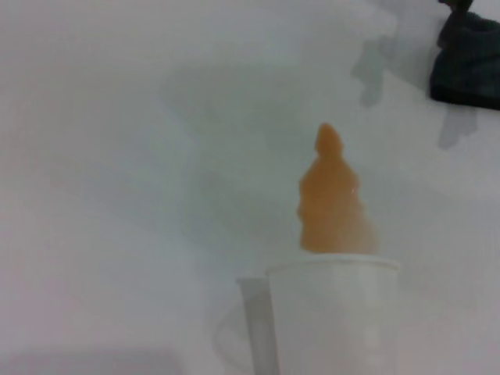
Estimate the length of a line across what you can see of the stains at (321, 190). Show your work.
Real span ≈ 4.3 cm
Endpoints: (300, 192), (359, 187)
Span in the image = √((359 - 300)² + (192 - 187)²) = 59 px
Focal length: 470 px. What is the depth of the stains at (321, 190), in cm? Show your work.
Depth = focal length · real span / span in the image = 470 · 4.3 / 59 = 34.3 cm
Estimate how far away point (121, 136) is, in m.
0.336
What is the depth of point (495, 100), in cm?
37.5
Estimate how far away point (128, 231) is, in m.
0.303
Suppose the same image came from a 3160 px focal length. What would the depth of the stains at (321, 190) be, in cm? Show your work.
Depth = focal length · real span / span in the image = 3160 · 4.3 / 59 = 230.3 cm
